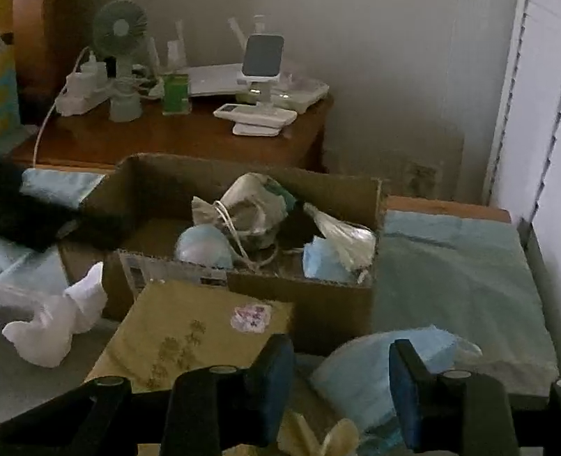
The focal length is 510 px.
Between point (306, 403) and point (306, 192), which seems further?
point (306, 192)

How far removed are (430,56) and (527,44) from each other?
222 millimetres

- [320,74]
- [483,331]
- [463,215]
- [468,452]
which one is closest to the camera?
[468,452]

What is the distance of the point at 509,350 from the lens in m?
0.333

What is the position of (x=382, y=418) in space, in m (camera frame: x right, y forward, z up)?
(0.055, 0.271, -0.106)

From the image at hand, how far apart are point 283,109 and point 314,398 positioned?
23.48 inches

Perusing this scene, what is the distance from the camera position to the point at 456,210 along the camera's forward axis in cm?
50.5

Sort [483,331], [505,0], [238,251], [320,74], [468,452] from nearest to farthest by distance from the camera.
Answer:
[468,452] → [483,331] → [238,251] → [505,0] → [320,74]

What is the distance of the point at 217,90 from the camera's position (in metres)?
0.916

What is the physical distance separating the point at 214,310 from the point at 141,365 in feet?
0.187

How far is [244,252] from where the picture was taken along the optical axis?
399mm

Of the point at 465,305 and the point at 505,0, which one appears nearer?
the point at 465,305

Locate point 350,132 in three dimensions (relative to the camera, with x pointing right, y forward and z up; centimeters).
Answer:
(14.1, 105.3, 19.6)

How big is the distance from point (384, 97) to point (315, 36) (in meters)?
0.184

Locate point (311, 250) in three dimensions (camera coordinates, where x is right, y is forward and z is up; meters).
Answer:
(0.022, 0.374, -0.016)

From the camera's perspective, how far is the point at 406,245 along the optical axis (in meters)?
0.445

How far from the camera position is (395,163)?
1066mm

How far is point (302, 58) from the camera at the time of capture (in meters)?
0.995

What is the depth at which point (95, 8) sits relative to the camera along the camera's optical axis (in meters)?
1.021

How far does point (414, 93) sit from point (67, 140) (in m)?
0.652

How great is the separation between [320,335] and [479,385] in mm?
246

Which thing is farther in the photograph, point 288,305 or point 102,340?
point 102,340

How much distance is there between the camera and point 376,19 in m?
0.922
